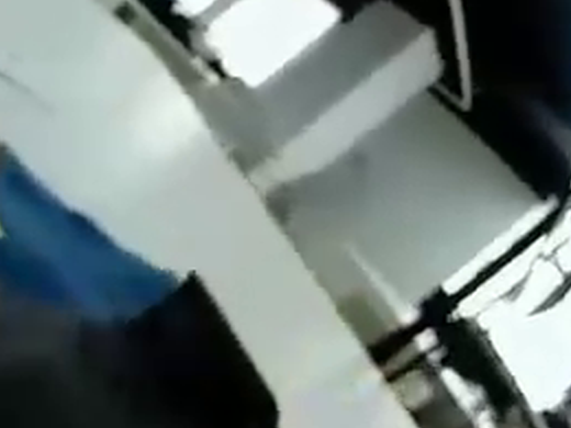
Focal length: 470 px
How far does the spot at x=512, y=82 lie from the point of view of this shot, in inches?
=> 144.3
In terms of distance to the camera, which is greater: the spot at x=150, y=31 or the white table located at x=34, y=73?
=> spot at x=150, y=31
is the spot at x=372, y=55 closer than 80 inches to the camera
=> nope
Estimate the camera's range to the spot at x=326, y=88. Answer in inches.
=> 158.8
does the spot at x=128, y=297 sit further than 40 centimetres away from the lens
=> nope
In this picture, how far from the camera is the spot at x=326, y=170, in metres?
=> 4.824
